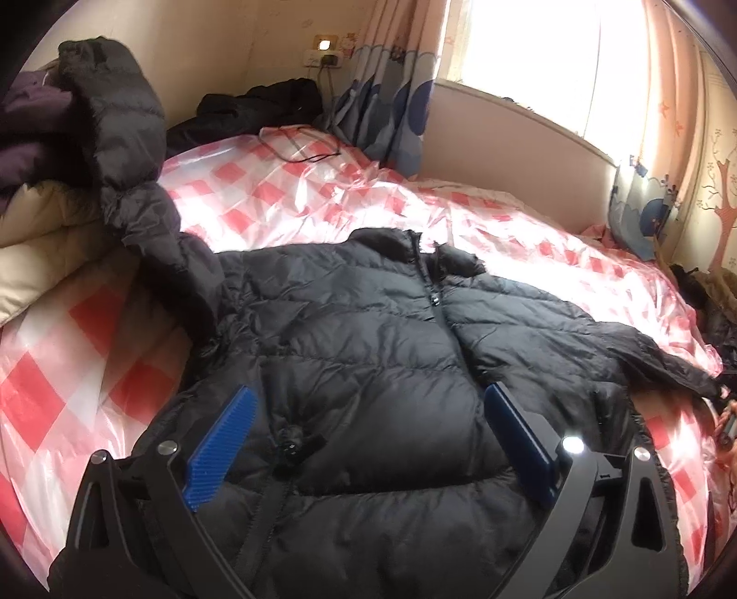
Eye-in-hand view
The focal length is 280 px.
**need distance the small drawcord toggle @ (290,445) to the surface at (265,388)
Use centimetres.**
4.9 cm.

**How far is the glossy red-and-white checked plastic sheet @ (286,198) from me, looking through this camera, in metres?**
0.496 m.

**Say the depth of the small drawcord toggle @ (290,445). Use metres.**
0.137 m.

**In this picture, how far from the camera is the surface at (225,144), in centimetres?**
46.3 cm.

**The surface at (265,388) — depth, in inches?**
6.8 in.

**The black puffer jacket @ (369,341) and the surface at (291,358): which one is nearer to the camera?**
The surface at (291,358).

